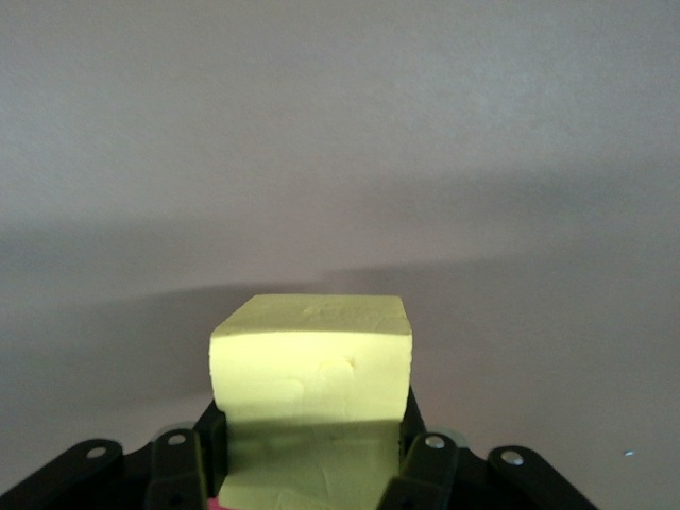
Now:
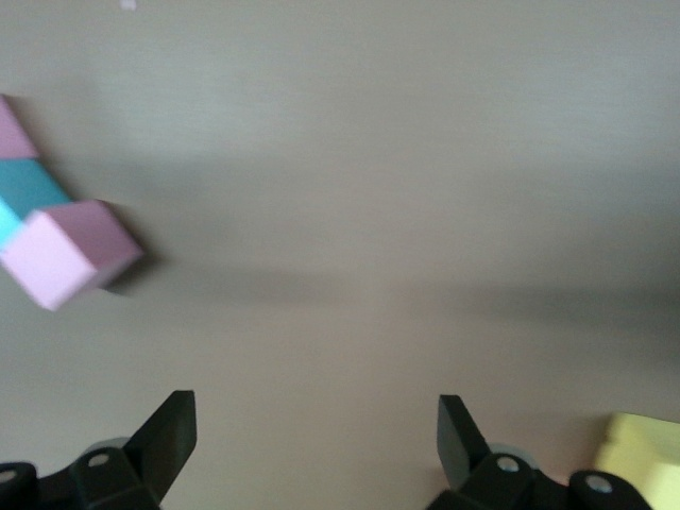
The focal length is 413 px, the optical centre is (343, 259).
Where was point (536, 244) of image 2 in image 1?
[217, 156]
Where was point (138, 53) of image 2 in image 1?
out of view
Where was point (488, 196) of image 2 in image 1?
[130, 95]
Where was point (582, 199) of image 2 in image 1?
[257, 83]
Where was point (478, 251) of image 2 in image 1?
[142, 177]
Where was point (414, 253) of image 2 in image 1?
[52, 195]
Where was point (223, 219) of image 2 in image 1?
out of view
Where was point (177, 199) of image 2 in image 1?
out of view
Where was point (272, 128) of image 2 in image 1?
out of view
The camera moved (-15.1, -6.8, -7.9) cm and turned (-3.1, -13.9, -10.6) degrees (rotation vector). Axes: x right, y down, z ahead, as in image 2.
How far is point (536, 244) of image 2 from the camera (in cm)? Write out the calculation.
Match in image 1: (217, 156)
Lens distortion: small
Corrected for the turn = (217, 156) rotated by (3.1, 13.9, 10.6) degrees = (342, 124)
Shift in x = 342 - 536 = -194 px
Pixels from centre = 342 - 343 = -1 px
Depth = (focal length * move right - pixels from centre * move ahead) / shift = (413 * (-15.1) - (-1) * (-7.9)) / (-194) = (-6236.3 - 7.9) / (-194) = -6244.2 / (-194) = 32.2 cm
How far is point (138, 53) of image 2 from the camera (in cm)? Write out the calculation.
Match in image 1: out of view, so can't triangulate
Depth ~ 32.3 cm
